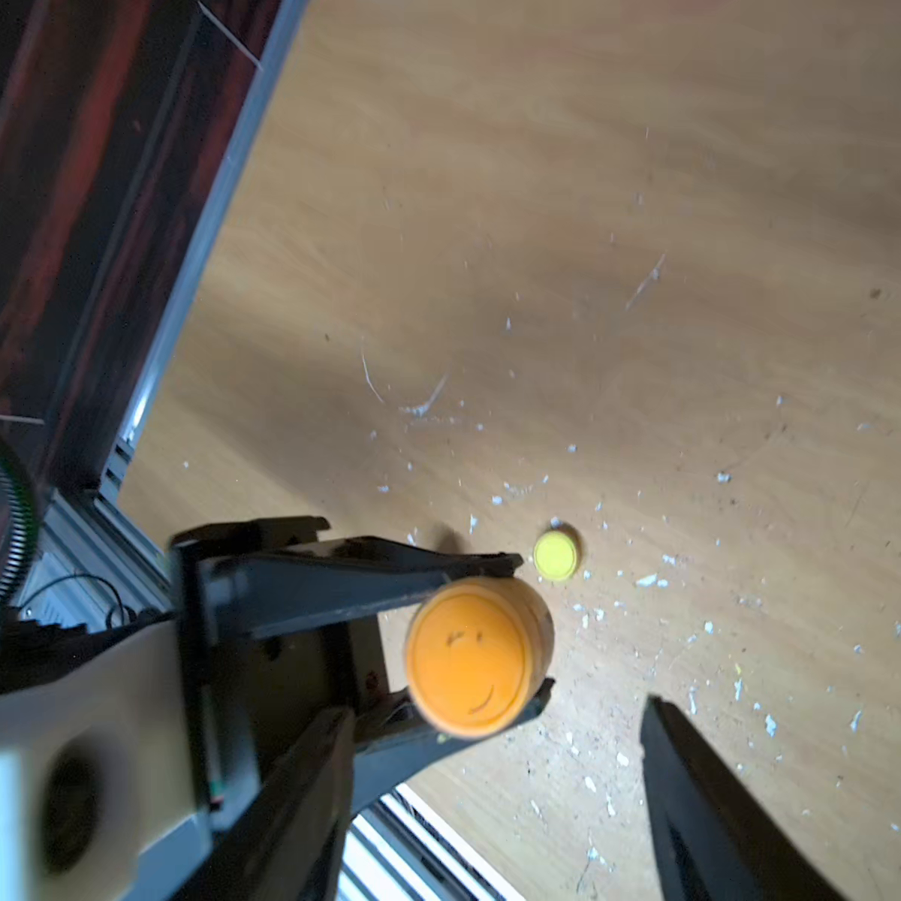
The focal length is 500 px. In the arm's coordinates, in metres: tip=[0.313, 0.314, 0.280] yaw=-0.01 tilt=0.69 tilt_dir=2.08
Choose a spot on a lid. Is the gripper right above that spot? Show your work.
Lid: at (477, 656)
Spot straight below the gripper: (524, 696)
Offset right in the image ~ -0.010 m
Offset up in the image ~ 0.007 m
Image right, in the arm's axes = (cos(yaw), sin(yaw)) = (cos(-0.01), sin(-0.01)) = (1.000, -0.010)
Image up, in the arm's axes = (-sin(yaw), cos(yaw)) = (0.010, 1.000)
Move = offset right * image right + offset up * image up = -0.010 * (1.000, -0.010) + 0.007 * (0.010, 1.000) = (-0.010, 0.007) m
Target = tip + move = (0.313, 0.314) + (-0.010, 0.007) = (0.303, 0.321) m
Length of the move = sqrt((-0.010)**2 + 0.007**2) = 0.012 m
Lined up (within 0.02 m)? 0.012 < 0.02, so yes
